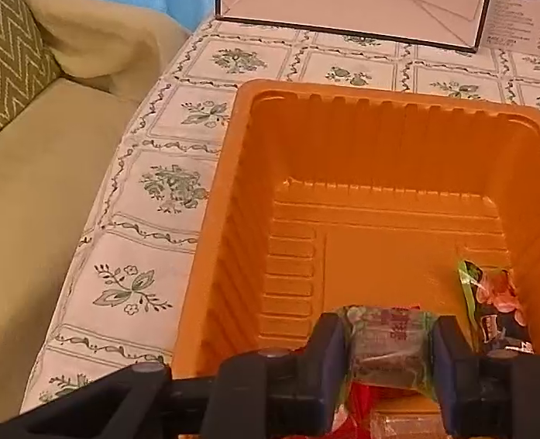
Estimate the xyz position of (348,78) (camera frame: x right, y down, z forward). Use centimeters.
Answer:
(6.8, -12.5, 50.2)

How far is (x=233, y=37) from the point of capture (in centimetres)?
55.1

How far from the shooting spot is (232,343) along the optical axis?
279 millimetres

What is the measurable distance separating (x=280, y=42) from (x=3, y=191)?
1.944 feet

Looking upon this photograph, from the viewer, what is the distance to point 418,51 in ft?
1.773

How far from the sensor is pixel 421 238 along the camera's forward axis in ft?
1.215

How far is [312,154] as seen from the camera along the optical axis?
1.293ft

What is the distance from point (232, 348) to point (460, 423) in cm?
19.3

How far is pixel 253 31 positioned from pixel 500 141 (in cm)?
29.0

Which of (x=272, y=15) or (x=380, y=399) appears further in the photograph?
(x=272, y=15)

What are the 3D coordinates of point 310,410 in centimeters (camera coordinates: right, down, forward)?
(0.6, 3.3, 9.5)

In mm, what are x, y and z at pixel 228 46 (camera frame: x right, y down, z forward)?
(-43, -164, 538)

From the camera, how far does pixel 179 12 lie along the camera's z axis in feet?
3.677

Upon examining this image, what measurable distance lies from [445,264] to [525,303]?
0.057 m

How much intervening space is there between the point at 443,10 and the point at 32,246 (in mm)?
657

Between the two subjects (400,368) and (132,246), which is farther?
(132,246)

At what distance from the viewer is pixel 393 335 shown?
0.455ft

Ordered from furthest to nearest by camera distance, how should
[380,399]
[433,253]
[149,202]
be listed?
[149,202], [433,253], [380,399]

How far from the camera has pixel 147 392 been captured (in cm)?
9.1

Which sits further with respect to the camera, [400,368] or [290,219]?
[290,219]

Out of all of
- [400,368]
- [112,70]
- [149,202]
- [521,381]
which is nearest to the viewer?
[521,381]

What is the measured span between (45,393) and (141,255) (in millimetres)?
108

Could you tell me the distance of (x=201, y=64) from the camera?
0.514 metres
